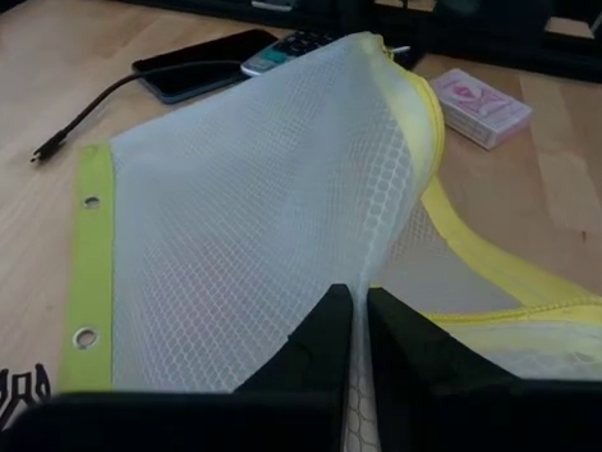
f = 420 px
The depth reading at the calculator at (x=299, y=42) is 17.1 inches.
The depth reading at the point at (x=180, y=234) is 9.4 inches.
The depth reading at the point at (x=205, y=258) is 8.8 inches.
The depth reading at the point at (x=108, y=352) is 8.4 inches.
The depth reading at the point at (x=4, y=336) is 9.0 inches.
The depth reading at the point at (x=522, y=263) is 11.1 inches.
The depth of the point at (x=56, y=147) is 13.5 inches.
